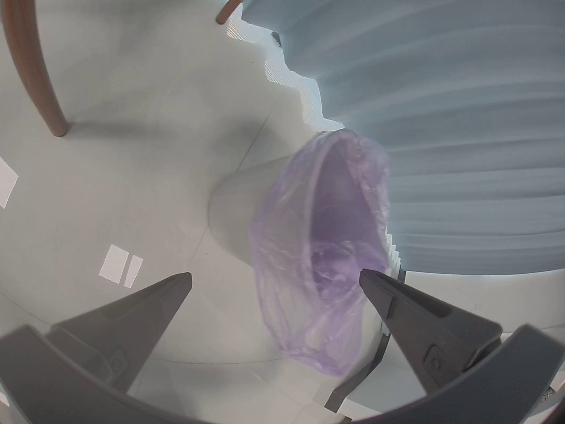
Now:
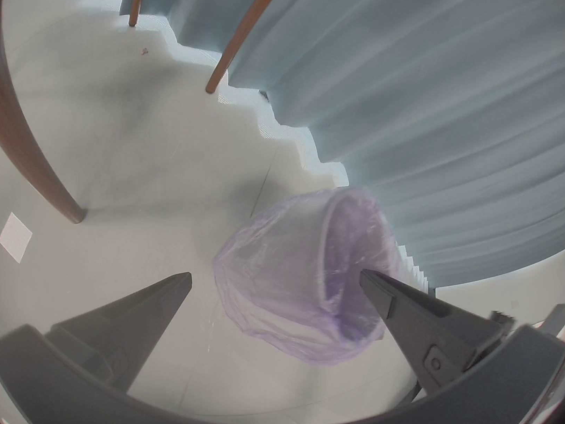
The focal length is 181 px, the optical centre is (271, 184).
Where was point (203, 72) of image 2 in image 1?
[215, 3]
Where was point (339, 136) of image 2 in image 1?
[347, 94]
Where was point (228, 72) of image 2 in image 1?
[242, 5]
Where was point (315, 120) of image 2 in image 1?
[324, 73]
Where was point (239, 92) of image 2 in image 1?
[250, 28]
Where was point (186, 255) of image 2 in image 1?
[174, 184]
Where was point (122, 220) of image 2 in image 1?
[108, 140]
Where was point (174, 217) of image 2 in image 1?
[165, 143]
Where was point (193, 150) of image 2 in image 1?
[194, 78]
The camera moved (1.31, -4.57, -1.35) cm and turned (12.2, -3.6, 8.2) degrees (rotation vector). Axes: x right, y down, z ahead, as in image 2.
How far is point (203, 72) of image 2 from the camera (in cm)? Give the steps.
In image 1: (215, 3)
Lens distortion: too large to triangulate
Estimated depth ≈ 46.4 cm
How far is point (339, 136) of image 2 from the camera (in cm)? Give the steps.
In image 1: (347, 94)
Lens distortion: too large to triangulate
Estimated depth ≈ 54.0 cm
